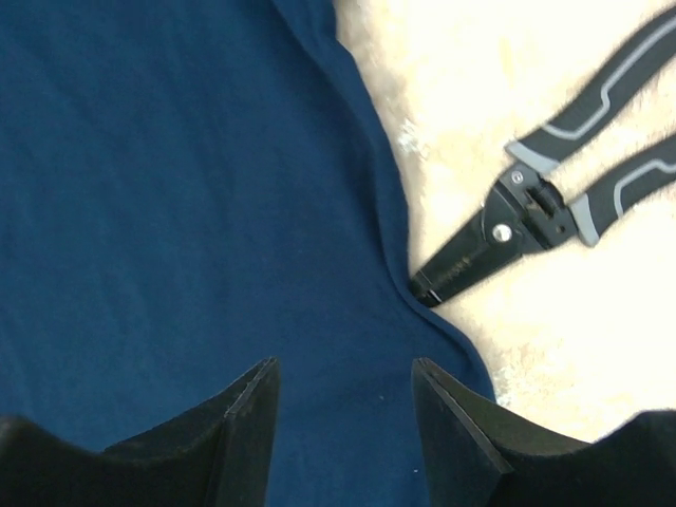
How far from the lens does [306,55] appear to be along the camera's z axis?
20.9 centimetres

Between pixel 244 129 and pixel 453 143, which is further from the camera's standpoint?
pixel 244 129

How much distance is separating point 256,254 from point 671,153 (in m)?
0.187

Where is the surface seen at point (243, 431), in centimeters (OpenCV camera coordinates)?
(-1.9, 3.6, 9.2)

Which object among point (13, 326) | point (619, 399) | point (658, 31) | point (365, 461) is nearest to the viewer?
point (658, 31)

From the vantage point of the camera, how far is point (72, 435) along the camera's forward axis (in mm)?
284

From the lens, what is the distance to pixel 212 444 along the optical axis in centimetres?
7.5

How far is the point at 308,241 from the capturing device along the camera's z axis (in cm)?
22.5

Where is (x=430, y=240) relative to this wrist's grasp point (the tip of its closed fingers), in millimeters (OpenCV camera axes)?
(41, -44, 67)

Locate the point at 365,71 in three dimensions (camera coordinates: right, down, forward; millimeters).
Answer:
(13, -83, 210)

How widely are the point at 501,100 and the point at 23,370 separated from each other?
314mm

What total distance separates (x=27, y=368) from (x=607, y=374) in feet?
1.068

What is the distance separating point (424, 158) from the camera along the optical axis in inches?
8.20

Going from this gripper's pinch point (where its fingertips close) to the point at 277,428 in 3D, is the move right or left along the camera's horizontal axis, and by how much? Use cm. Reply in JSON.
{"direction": "left", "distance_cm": 3.5}

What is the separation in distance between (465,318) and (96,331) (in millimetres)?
208

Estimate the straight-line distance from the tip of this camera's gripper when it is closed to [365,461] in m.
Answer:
0.109

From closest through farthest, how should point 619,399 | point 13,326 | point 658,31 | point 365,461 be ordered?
point 658,31 < point 619,399 < point 365,461 < point 13,326

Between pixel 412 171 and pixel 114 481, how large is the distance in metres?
0.184

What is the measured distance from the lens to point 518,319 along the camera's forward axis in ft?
0.676

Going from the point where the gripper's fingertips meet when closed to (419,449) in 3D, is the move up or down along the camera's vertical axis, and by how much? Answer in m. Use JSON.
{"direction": "down", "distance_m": 0.057}

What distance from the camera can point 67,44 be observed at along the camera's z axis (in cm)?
24.7

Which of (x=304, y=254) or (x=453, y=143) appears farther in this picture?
(x=304, y=254)

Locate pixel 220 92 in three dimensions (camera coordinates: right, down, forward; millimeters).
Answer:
(-58, -79, 227)

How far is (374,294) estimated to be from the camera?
21.7 cm

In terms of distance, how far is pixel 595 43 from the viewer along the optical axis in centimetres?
18.3

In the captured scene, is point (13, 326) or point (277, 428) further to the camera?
point (13, 326)
